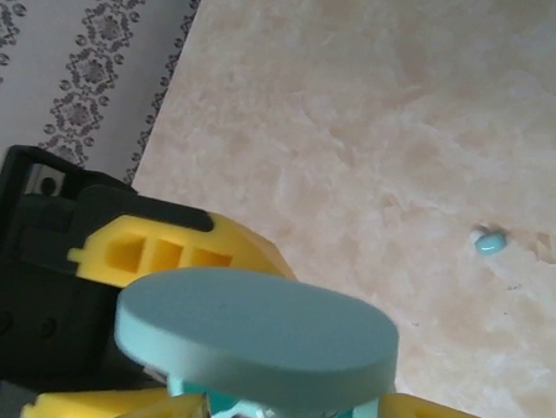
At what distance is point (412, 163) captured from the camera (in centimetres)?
43.3

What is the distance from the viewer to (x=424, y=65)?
0.445 meters

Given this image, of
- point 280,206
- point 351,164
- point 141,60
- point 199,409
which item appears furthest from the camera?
point 141,60

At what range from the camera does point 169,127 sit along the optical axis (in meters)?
0.653

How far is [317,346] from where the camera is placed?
8.6cm

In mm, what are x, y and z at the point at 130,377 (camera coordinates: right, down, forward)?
(-49, 57, 162)

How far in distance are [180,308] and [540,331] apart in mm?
337

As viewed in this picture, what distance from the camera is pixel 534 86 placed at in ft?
1.256

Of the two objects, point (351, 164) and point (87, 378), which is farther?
point (351, 164)

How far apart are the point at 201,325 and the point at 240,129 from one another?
0.497m

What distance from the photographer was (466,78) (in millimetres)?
419

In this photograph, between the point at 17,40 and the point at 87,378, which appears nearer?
the point at 87,378

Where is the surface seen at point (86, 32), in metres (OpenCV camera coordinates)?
(-0.245, -0.225, 0.638)

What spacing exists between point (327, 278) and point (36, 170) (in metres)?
0.335

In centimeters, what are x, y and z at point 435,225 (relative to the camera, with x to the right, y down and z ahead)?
(13.4, 1.4, 41.1)

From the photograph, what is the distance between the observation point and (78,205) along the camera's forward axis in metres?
0.142

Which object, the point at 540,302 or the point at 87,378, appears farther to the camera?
the point at 540,302

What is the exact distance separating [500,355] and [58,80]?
0.593 metres

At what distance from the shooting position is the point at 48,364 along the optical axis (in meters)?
0.149

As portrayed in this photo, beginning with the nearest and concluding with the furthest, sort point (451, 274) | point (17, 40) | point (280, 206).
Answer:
point (451, 274) < point (280, 206) < point (17, 40)

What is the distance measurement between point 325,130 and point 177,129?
22.9cm

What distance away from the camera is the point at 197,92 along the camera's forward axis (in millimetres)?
630

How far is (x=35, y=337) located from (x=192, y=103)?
0.517 m
